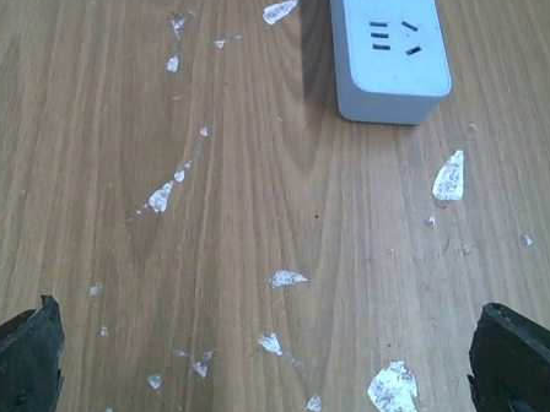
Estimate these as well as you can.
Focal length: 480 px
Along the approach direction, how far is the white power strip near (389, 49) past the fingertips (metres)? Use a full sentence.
The axial distance from the jaws to the white power strip near (389, 49) is 0.135 m.
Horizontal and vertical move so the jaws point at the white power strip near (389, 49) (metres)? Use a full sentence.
Pointing the fingers straight at the white power strip near (389, 49) calls for a shift of 0.054 m right and 0.028 m up.
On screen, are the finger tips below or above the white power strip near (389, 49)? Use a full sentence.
The finger tips appear below the white power strip near (389, 49) in the 2D image.
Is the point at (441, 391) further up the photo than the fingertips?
No.
